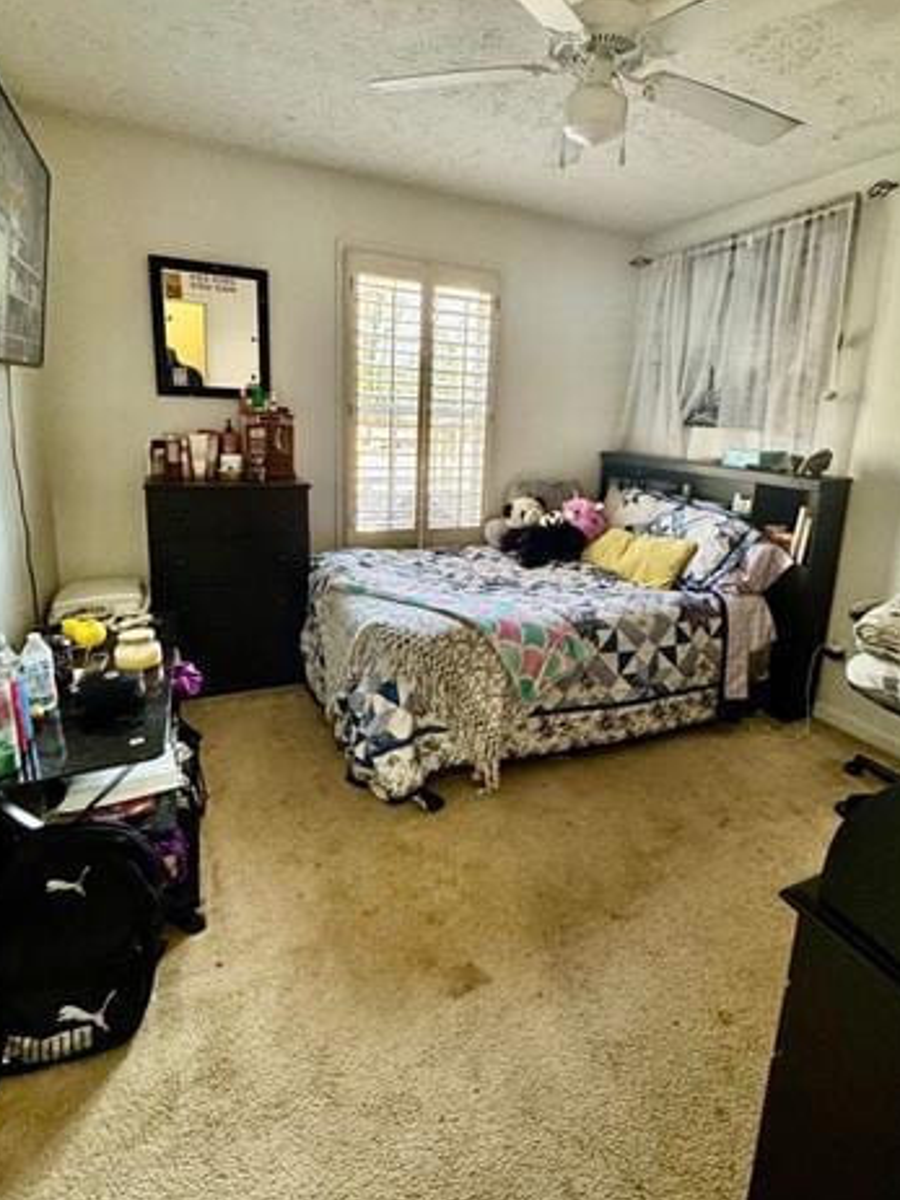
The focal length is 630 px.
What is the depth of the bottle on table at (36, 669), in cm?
167.5
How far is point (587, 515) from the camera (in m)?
3.729
